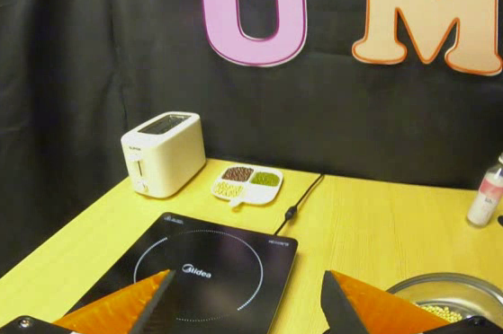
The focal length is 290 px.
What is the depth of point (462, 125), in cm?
51.7
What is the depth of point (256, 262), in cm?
38.9
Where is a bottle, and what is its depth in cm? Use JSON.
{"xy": [489, 188], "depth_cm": 43.2}
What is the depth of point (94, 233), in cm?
50.7
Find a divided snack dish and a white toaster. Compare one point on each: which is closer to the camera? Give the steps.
Divided snack dish: at (247, 184), depth ≈ 66.0 cm
White toaster: at (163, 153), depth ≈ 58.5 cm
Depths: 58.5 < 66.0
Answer: white toaster
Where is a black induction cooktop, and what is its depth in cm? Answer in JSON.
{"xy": [224, 256], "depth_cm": 40.1}
